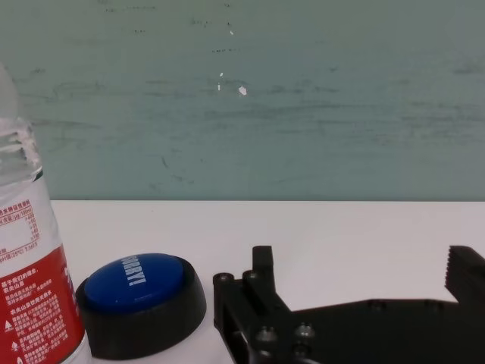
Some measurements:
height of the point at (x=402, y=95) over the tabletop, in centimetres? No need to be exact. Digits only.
11
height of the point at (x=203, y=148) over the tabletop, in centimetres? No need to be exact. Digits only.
6
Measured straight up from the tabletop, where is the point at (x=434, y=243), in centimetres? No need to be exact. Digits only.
0
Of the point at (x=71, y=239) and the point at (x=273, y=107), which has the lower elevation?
point at (x=71, y=239)
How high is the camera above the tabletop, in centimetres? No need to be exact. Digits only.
18
